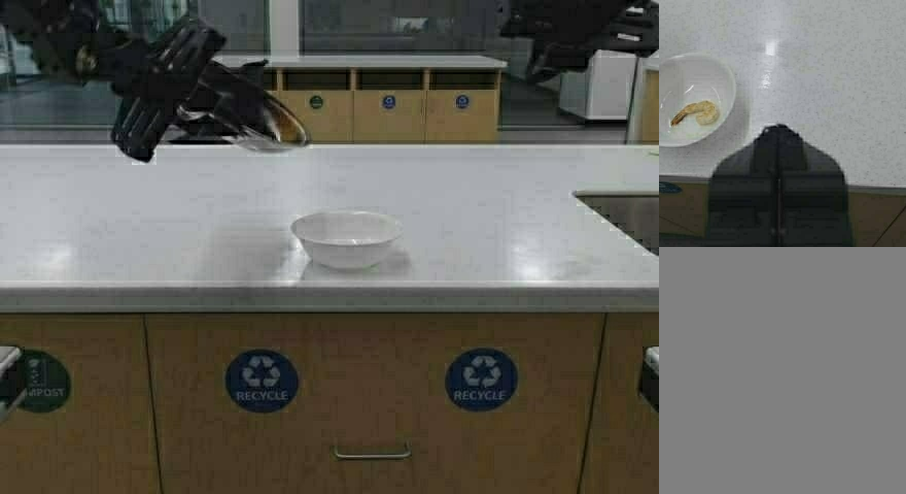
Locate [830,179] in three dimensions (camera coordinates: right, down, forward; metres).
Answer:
(0.012, 0.014, 0.085)

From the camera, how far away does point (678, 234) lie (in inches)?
45.40

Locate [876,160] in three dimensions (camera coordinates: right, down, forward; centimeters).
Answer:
(11.4, 4.5, 39.9)

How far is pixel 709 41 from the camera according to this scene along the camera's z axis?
0.51 metres

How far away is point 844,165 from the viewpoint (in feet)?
1.32

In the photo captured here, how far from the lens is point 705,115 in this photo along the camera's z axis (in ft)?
1.42

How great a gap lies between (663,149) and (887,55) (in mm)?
333

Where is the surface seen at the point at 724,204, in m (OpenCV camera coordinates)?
(-0.015, 0.021, 0.085)

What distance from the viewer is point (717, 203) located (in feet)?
0.28

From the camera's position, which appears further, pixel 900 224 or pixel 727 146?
pixel 900 224

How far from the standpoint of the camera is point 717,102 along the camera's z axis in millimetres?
453

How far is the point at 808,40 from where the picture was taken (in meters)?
0.49

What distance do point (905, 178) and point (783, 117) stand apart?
17.0 centimetres

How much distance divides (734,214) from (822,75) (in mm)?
394

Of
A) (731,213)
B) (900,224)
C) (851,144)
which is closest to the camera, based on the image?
(731,213)

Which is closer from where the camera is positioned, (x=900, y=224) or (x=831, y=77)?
(x=831, y=77)

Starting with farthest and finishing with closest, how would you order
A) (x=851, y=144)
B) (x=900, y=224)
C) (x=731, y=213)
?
(x=900, y=224), (x=851, y=144), (x=731, y=213)

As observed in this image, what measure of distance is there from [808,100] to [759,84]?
75 millimetres

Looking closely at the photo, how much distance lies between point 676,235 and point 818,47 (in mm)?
936

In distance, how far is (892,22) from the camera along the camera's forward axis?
486 mm

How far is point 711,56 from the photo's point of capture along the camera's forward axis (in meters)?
0.45

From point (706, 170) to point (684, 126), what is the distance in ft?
0.22
